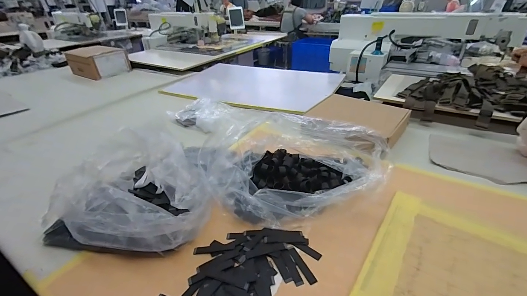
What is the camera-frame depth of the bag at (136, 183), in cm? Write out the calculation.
Edge pixels: (50, 195), (211, 195)
Physical size across the view ≈ 40.6 cm
Size in the image = 211 - 50 = 161 px
Focal length ≈ 250 px
Depth = focal length × physical size / size in the image = 250 × 40.6 / 161 = 63.0 cm
